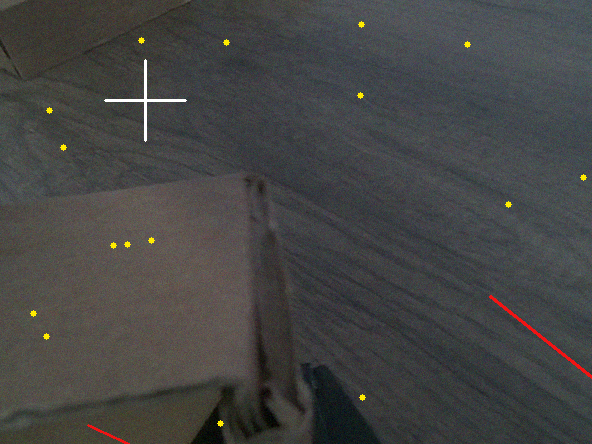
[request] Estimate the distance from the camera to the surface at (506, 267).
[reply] Approximately 7.8 inches.
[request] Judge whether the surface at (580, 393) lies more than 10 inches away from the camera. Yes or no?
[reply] No
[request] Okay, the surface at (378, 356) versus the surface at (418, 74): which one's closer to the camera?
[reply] Should be the surface at (378, 356).
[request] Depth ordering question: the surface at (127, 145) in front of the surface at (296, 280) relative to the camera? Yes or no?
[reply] No
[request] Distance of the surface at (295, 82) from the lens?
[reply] The surface at (295, 82) sits about 12.7 inches away.
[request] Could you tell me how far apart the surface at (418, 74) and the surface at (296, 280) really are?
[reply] That's roughly 7.5 inches.
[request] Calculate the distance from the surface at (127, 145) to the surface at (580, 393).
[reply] That's roughly 10.3 inches.
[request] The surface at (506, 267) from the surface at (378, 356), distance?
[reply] Just about 2.8 inches.
